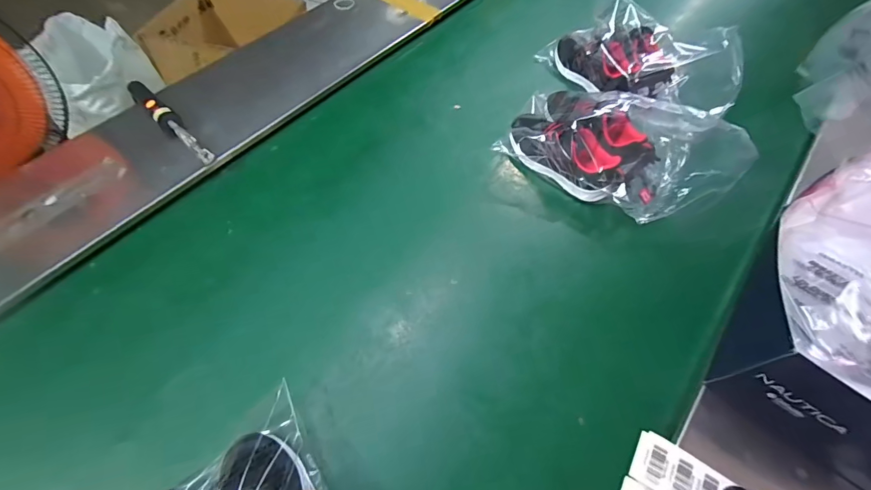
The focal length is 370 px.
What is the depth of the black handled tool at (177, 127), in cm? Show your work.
Opposite edges: (129, 82), (211, 163)
Real size across the view ≈ 20.8 cm
Size in the image = sqrt((211 - 129)^2 + (163 - 82)^2) = 115 px
Depth = focal length * real size / size in the image = 370 * 20.8 / 115 = 66.9 cm
